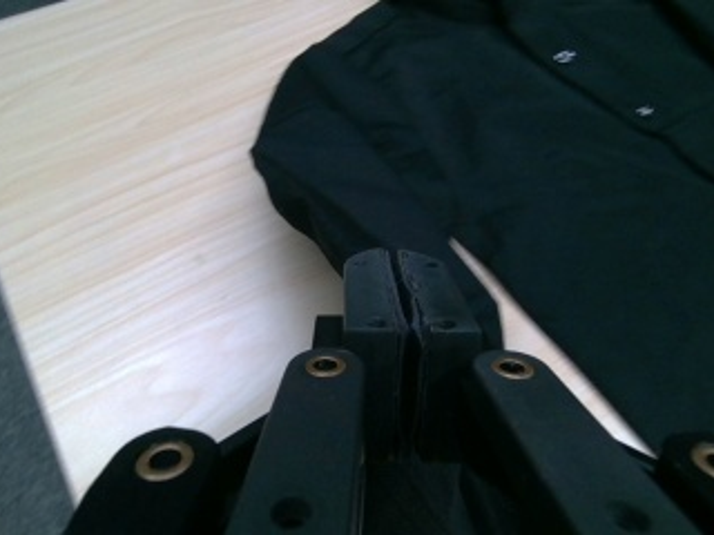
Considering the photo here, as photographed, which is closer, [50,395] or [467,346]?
[467,346]

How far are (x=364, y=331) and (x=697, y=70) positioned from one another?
0.388 meters

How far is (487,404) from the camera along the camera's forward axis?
68 mm

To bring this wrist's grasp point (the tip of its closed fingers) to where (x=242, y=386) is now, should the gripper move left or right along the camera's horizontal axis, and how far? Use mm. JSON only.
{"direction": "left", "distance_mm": 60}

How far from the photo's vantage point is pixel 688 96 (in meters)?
0.327

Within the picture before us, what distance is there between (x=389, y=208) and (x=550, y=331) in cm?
9.8

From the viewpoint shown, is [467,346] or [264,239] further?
[264,239]

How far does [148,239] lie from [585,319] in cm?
23.0

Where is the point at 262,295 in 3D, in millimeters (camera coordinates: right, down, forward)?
(-48, 14, 243)

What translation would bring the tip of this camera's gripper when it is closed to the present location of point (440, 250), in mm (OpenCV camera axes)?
(31, -15, 114)

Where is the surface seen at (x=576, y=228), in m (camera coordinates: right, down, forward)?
(0.120, -0.021, 0.266)

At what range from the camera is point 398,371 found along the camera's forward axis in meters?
0.082

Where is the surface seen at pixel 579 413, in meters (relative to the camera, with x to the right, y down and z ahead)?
(0.029, 0.019, 0.063)

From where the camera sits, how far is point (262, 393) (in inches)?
8.52

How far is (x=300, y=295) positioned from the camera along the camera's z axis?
0.244 meters

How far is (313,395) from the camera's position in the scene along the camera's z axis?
67mm

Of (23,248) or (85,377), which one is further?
(23,248)

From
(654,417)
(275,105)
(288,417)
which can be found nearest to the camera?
(288,417)

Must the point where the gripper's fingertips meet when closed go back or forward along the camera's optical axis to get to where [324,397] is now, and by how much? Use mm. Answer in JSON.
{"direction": "back", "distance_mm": 47}

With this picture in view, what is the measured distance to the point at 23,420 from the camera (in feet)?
2.930

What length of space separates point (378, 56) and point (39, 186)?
0.781 ft

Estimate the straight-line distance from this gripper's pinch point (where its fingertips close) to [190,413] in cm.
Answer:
13.9

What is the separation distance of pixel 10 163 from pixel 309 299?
8.25 inches

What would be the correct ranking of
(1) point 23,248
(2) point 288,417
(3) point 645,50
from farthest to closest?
(3) point 645,50
(1) point 23,248
(2) point 288,417

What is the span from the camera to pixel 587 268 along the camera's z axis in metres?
0.252

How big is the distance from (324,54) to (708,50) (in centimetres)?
28.1

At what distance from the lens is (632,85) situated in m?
0.333
